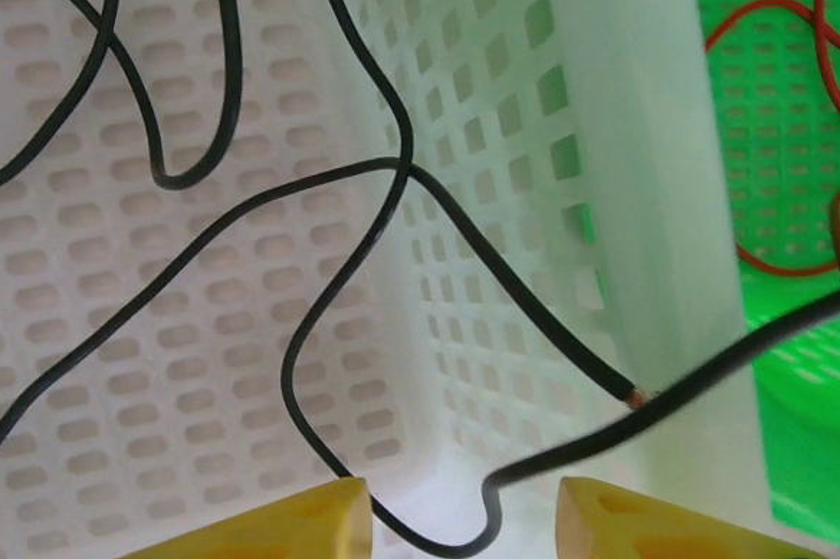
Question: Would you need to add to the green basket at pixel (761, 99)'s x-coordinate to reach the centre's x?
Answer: no

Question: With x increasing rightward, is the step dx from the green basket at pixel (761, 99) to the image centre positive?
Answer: no

